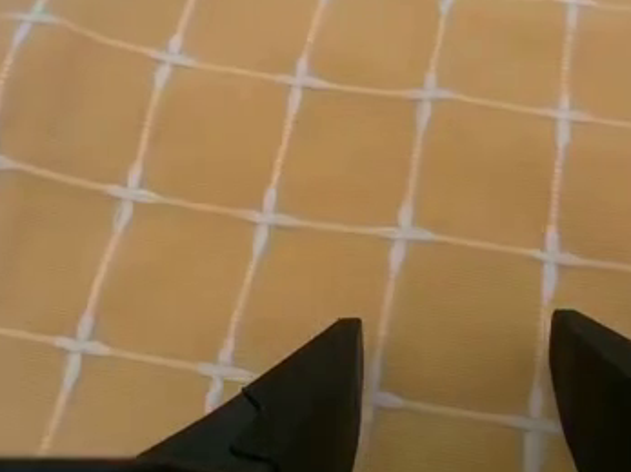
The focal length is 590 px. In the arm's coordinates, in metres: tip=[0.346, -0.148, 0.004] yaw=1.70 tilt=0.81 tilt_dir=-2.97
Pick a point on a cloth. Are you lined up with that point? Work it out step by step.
Cloth: pixel (451, 358)
Where the gripper would land if lowered straight down: (454, 375)
Offset right in the picture ≈ 0.000 m
Offset up in the picture ≈ 0.004 m
Picture right, in the arm's axes = (cos(yaw), sin(yaw)) = (cos(1.70), sin(1.70)) = (-0.129, 0.992)
Picture up, in the arm's axes = (-sin(yaw), cos(yaw)) = (-0.992, -0.129)
Move = offset right * picture right + offset up * picture up = 0.000 * (-0.129, 0.992) + 0.004 * (-0.992, -0.129) = (-0.004, -0.001) m
Target = tip + move = (0.346, -0.148) + (-0.004, -0.001) = (0.342, -0.149) m
Distance to move = sqrt((-0.004)^2 + (-0.001)^2) = 0.004 m
Lined up (within 0.02 m)? 0.004 < 0.02, so yes
